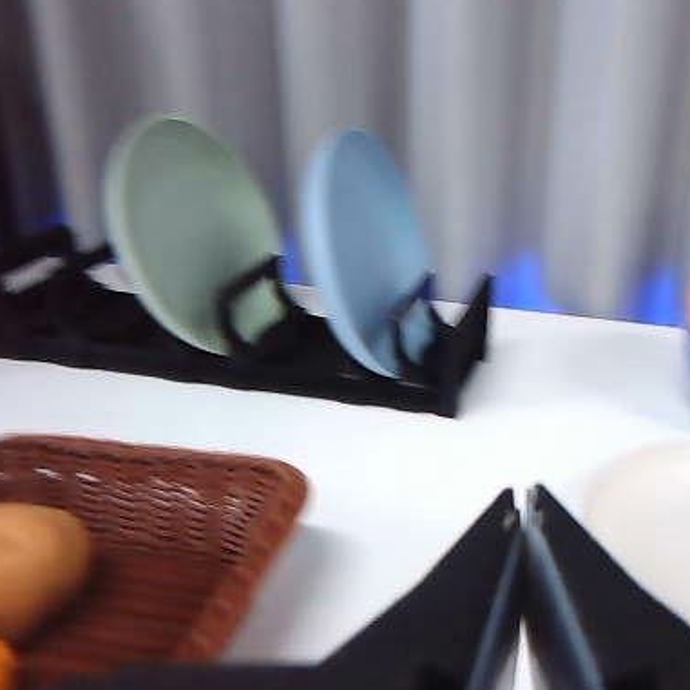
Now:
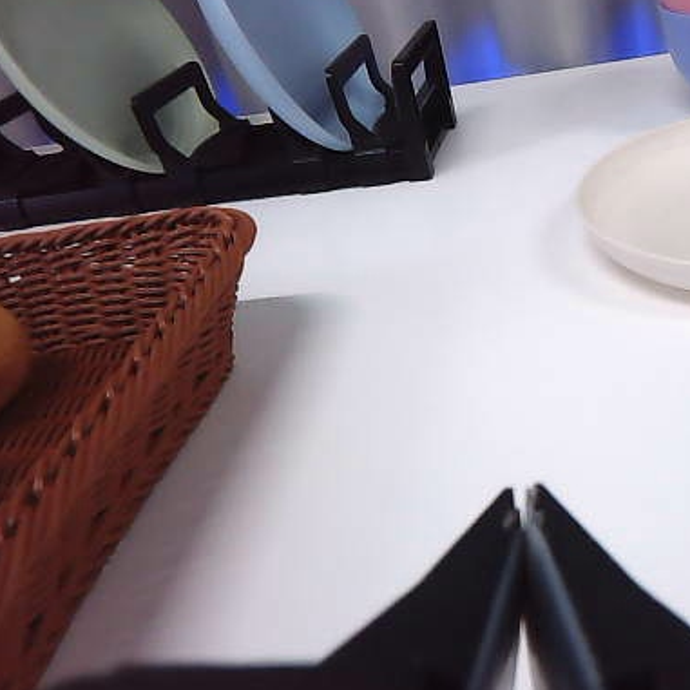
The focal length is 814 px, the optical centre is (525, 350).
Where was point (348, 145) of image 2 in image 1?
[390, 374]
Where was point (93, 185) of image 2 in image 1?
[156, 347]
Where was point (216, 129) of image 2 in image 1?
[277, 316]
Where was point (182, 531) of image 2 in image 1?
out of view
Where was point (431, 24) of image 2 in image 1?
[488, 278]
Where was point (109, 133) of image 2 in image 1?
[184, 309]
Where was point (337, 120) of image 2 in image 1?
[387, 350]
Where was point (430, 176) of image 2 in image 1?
[457, 413]
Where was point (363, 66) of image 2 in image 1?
[421, 298]
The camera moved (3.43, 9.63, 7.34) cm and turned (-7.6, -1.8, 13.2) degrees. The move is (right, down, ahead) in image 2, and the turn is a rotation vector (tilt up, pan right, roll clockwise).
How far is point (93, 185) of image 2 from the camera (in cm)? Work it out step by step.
Match in image 1: (156, 347)
Lens distortion: small
Corrected for the turn = (156, 347) rotated by (7.6, 1.8, -13.2) degrees = (182, 321)
Disparity in y = 321 - 185 = 136 px
Pixels from centre = 321 - 350 = -29 px
Depth = (focal length · move down - pixels from centre · move ahead) / disparity = (814 · 9.63 - (-29) · 7.34) / 136 = (7838.82 - (-212.86)) / 136 = 8051.68 / 136 = 59.2 cm
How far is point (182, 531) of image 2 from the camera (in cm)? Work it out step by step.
Match in image 1: out of view, so can't triangulate
Estimated depth ≈ 30.4 cm
